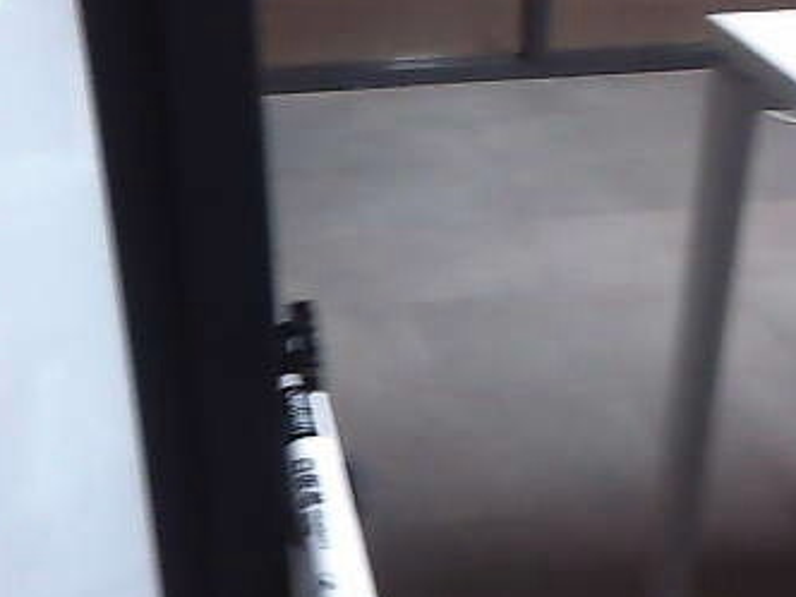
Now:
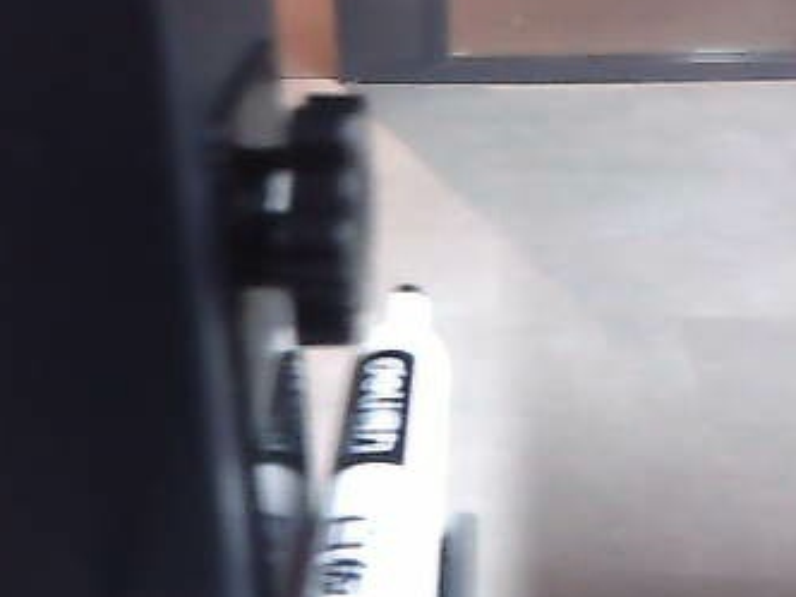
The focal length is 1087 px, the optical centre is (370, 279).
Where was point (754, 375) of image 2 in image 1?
[476, 347]
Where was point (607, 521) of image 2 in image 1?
[371, 488]
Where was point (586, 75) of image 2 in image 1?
[304, 85]
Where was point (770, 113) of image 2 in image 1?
[467, 112]
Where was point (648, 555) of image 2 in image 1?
[407, 511]
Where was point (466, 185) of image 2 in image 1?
hidden
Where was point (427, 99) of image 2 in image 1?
hidden
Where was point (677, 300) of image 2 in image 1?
[407, 289]
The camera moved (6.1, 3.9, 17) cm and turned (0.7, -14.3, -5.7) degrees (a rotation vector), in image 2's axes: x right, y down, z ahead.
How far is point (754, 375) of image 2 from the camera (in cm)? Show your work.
Match in image 1: (476, 347)
Lens distortion: small
With the camera's turn undone = (476, 347) rotated by (-0.7, 14.3, 5.7) degrees = (754, 390)
Shift in y = 390 − 375 = 15 px
Pixels from centre = 390 − 279 = 111 px
Depth = (focal length × move down − pixels from centre × move ahead) ÷ shift = (1087 × 3.9 − 111 × 17) ÷ 15 = (4239.3 − 1887) ÷ 15 = 2352.3 ÷ 15 = 156.8 cm
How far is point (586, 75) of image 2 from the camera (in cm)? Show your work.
Match in image 1: (304, 85)
Lens distortion: small
With the camera's turn undone = (304, 85) rotated by (-0.7, 14.3, 5.7) degrees = (597, 103)
Shift in y = 103 − 75 = 28 px
Pixels from centre = 103 − 279 = -176 px
Depth = (focal length × move down − pixels from centre × move ahead) ÷ shift = (1087 × 3.9 − (-176) × 17) ÷ 28 = (4239.3 − (-2992)) ÷ 28 = 7231.3 ÷ 28 = 258.3 cm
